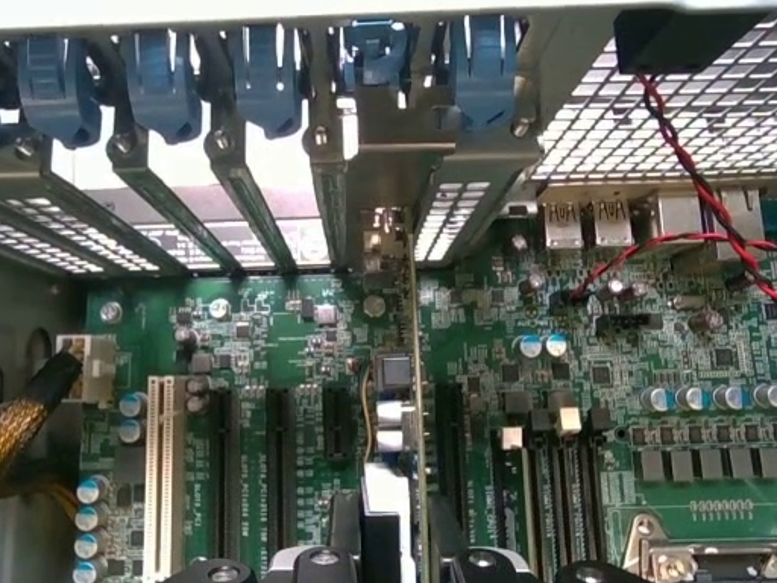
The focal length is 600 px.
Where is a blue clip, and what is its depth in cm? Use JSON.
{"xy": [58, 93], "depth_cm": 11.0}
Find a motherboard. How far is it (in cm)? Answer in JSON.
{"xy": [638, 427], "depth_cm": 21.5}
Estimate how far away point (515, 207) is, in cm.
20.7
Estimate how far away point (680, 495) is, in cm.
21.1
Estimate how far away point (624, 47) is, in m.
0.10
